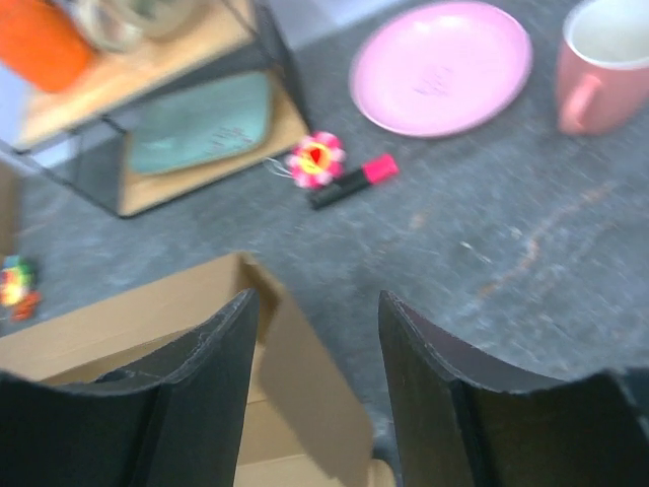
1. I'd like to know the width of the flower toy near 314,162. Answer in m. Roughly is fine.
0.07 meters.
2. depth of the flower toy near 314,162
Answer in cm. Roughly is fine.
47 centimeters.
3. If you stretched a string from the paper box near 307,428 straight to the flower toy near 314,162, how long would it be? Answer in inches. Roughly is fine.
12 inches.
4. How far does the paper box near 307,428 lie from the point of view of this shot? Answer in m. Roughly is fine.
0.24 meters.
